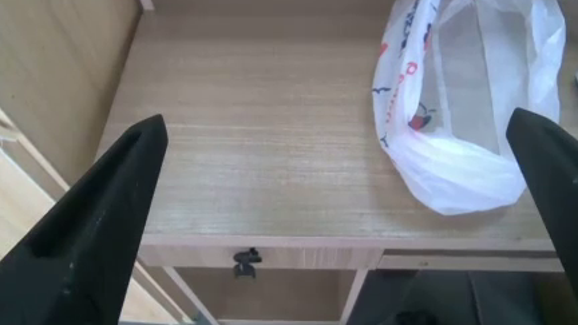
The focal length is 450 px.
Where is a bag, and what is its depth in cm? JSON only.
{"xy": [468, 71], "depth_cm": 54.7}
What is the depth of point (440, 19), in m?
0.593
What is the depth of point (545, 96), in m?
0.460
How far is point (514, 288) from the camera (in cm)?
109.8
